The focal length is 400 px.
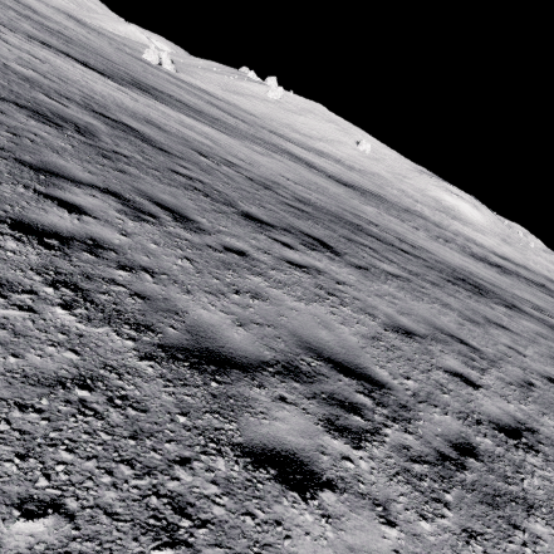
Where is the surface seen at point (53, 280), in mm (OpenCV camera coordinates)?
(-1851, 37, 3456)

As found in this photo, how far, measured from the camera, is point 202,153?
1402cm

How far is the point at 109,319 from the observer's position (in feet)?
10.9

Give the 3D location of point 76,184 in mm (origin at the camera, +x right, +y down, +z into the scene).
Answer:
(-2807, -1298, 5864)

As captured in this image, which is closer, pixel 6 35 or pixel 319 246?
pixel 319 246

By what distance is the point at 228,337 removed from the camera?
3.91 m

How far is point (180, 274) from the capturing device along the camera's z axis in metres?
4.71

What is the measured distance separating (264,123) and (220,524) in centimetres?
6989

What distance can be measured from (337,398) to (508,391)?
3.97 m

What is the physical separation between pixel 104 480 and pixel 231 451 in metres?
0.80

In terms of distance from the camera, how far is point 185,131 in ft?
57.2

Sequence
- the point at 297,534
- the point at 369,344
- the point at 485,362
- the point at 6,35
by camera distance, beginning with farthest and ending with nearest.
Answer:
the point at 6,35 → the point at 485,362 → the point at 369,344 → the point at 297,534

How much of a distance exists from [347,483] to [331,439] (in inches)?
16.4

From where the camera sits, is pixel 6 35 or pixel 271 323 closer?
pixel 271 323

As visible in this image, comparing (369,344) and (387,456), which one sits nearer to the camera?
(387,456)

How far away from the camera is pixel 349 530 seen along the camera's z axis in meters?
2.42

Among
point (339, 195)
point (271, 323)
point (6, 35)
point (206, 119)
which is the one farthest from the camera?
point (206, 119)

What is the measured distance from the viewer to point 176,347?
3.37m

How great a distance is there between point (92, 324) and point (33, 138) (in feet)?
17.2

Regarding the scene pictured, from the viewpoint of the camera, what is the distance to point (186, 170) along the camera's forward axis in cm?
1032

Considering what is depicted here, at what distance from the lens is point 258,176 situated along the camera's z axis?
1523 centimetres

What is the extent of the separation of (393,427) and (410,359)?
6.35 ft

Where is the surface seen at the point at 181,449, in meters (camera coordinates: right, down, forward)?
(-0.57, 1.04, 2.43)
